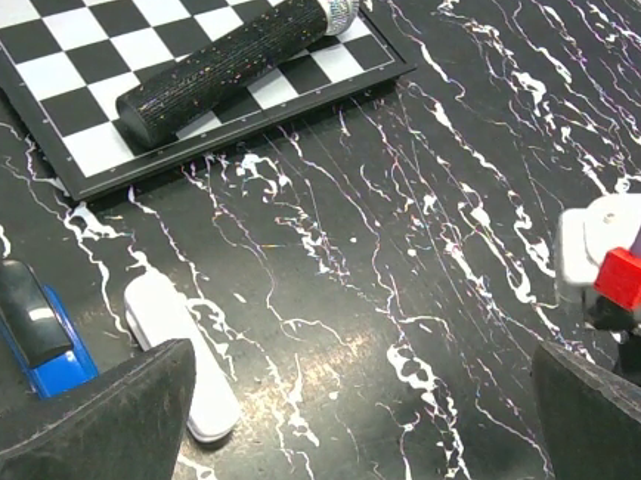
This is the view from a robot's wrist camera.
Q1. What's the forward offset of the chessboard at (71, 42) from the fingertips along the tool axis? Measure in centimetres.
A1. 33.7 centimetres.

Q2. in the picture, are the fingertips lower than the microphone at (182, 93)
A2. Yes.

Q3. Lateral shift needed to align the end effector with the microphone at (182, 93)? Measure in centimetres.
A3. Left by 13.1 centimetres.

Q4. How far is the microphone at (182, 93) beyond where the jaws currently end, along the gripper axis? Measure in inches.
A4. 11.0 inches.

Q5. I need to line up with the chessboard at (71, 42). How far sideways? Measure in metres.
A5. Left by 0.226 metres.

